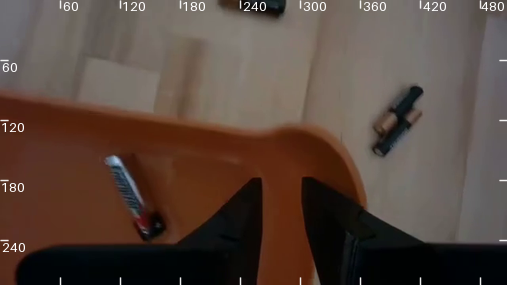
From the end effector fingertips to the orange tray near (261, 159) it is 4.4 cm.
